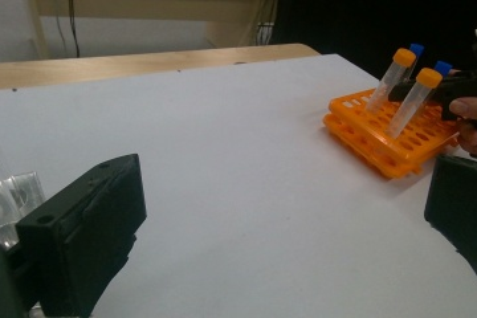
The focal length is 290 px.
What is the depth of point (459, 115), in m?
0.351
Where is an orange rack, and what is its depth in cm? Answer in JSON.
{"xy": [398, 155], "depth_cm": 31.7}
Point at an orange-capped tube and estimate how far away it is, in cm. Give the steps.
Location: (403, 57)
Edge pixels: (369, 110), (409, 50)
Size in pixels = √((409 - 369)² + (110 - 50)²) = 72 px
Actual size ≈ 7.9 cm
Distance from the camera = focal length × actual size / size in pixels = 290 × 7.9 / 72 = 31.8 cm
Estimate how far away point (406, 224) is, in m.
0.303
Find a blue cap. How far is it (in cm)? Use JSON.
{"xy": [447, 68], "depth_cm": 31.6}
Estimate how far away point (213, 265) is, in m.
0.219
